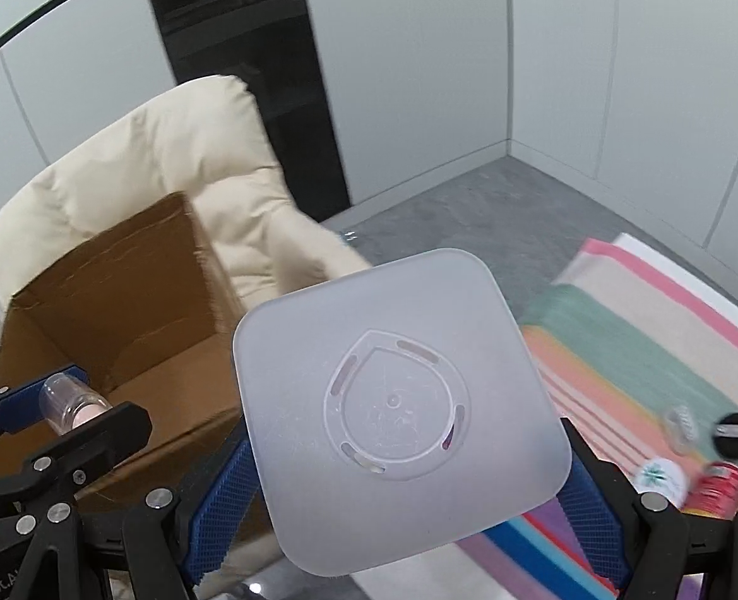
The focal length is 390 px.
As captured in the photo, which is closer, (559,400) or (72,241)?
(559,400)

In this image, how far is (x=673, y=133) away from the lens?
2.608 feet

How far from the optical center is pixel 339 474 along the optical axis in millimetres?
90

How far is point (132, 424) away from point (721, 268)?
1.38 m

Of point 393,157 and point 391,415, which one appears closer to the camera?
point 391,415

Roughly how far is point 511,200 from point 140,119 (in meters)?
1.18

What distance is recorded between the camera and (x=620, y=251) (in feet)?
1.46

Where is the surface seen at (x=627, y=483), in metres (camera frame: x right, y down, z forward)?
(0.060, 0.043, 0.069)

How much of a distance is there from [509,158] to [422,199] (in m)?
0.47

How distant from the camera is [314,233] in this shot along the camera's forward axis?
0.45m

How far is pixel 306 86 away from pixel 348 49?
0.526ft

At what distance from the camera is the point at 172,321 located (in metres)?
0.48

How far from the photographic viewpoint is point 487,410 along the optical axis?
9.3 cm

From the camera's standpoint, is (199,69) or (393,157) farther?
(393,157)

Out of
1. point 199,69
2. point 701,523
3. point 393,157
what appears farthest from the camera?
point 393,157

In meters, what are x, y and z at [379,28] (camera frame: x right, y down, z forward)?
(0.013, -0.773, 0.914)

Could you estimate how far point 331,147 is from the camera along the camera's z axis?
109.8 centimetres

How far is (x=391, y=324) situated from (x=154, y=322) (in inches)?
18.37

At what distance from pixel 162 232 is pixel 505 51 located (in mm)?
1348

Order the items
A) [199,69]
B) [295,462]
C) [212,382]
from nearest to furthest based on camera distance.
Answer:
[295,462], [212,382], [199,69]

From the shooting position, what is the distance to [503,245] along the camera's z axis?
1142 millimetres

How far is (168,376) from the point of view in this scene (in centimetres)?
48.2

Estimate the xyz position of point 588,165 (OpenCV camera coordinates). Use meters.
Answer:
(0.768, -0.488, 1.164)
